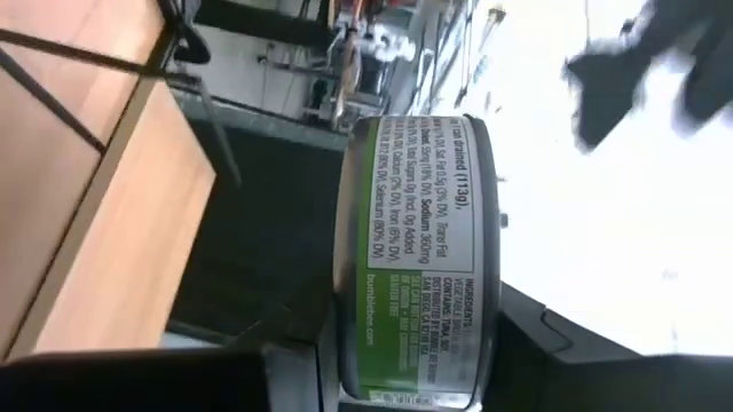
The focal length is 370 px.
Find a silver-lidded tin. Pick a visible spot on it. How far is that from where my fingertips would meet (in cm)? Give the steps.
Where the fingertips would meet: pixel (404, 272), depth ≈ 10.9 cm
Silver-lidded tin: pixel (416, 253), depth ≈ 7.4 cm
Forward = object depth - fingertip depth = 7.4 - 10.9 = -3.5 cm
Right of the fingertips ≈ -0.1 cm
Down from the fingertips ≈ -1.0 cm
Distance = sqrt(forward^2 + right^2 + down^2) = sqrt((-3.5)^2 + (-0.1)^2 + (-1.0)^2) = 3.6 cm
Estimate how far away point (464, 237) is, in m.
0.075
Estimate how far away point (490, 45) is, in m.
3.313
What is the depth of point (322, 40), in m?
1.741
